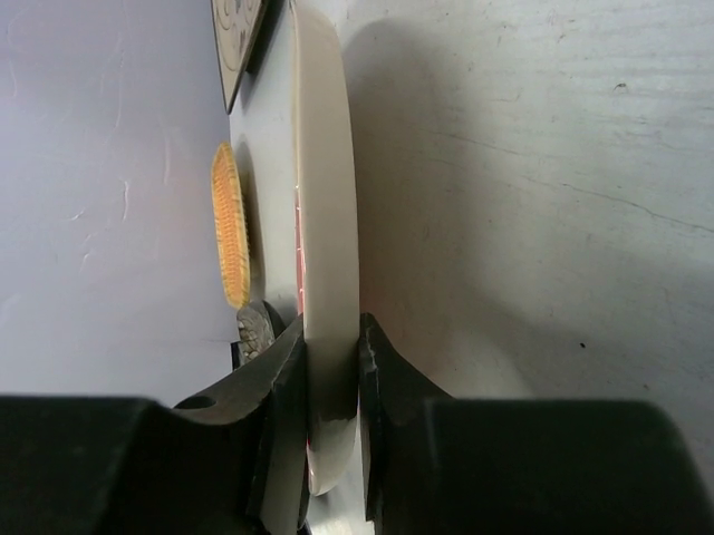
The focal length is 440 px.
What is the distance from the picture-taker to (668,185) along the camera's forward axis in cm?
9.2

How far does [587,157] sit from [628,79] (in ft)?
0.062

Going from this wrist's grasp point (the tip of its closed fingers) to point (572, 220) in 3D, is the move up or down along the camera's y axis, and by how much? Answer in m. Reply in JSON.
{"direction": "up", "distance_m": 0.031}

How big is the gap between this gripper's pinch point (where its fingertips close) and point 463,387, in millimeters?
58

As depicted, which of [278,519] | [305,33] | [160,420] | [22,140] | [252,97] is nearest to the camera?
[160,420]

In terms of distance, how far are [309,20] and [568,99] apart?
79 millimetres

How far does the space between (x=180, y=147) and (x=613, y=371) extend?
0.636 metres

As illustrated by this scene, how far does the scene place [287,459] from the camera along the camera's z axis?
3.16 inches

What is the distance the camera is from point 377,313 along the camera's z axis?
0.761 feet

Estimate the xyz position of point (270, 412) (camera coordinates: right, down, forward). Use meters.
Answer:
(-0.014, 0.022, 0.068)

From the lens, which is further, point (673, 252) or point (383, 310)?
point (383, 310)

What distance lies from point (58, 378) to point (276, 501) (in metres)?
0.758

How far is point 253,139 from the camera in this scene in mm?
461

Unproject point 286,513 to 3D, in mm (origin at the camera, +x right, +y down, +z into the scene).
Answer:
(-13, 45, 82)

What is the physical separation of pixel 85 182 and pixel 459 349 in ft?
1.986

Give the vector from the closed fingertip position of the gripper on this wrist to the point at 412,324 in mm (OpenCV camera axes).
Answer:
(31, 7, 50)

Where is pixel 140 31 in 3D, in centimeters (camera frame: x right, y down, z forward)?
(-27.7, -30.9, 55.1)

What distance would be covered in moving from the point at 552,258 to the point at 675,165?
39 millimetres

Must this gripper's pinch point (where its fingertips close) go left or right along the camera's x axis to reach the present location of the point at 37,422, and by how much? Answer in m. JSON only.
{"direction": "left", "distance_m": 0.018}

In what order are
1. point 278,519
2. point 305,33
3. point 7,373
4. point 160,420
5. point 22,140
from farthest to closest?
point 7,373 > point 22,140 > point 305,33 > point 278,519 > point 160,420

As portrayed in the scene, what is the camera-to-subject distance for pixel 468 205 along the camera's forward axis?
0.504ft

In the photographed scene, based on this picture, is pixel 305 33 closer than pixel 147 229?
Yes

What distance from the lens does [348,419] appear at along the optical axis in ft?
0.387

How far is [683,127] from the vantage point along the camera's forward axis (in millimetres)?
88

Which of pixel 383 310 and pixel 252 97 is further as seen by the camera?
pixel 252 97

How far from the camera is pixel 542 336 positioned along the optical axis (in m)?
0.129

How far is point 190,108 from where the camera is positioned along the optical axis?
607mm
